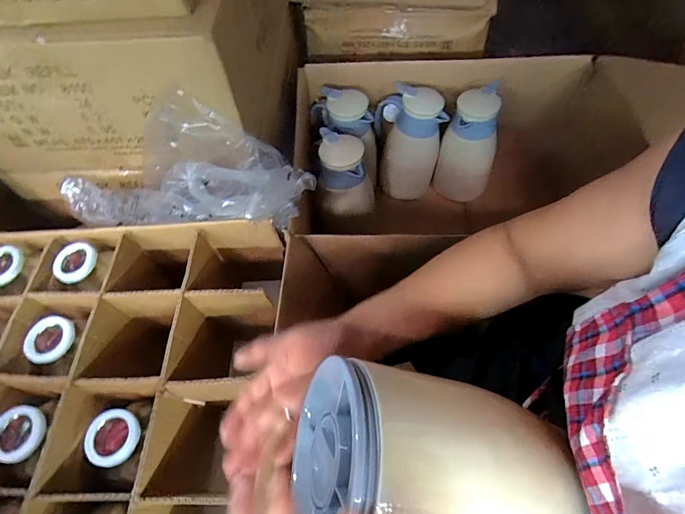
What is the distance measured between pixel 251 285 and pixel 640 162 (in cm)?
59.1

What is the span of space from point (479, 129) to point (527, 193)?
306 mm

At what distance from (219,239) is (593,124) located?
91.3 centimetres

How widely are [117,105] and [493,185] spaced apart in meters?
0.87

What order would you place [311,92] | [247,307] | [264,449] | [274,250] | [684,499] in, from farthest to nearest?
[311,92]
[274,250]
[247,307]
[264,449]
[684,499]

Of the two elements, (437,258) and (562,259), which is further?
(437,258)

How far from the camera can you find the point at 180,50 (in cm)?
45.9

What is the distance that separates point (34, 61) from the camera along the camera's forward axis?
0.47 metres

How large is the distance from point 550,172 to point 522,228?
0.74m

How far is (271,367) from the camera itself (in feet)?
1.10

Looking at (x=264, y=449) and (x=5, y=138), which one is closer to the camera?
(x=264, y=449)

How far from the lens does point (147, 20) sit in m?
0.46

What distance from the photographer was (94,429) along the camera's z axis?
1.389 feet

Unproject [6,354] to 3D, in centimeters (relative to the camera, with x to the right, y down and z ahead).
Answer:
(-42.9, 12.4, 49.1)

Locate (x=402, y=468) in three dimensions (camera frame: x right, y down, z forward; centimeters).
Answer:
(3.8, 13.6, 24.7)

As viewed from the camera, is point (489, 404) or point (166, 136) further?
point (166, 136)

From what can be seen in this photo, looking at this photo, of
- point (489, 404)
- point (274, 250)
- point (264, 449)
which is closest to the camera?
point (489, 404)

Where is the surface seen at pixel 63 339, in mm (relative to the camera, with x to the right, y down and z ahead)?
(-357, 106, 492)

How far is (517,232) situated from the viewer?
0.39 metres

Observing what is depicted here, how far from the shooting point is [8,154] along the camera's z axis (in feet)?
1.97

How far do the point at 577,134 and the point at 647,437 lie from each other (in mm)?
917

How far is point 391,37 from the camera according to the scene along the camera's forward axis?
940mm

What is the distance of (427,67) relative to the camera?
2.757 ft
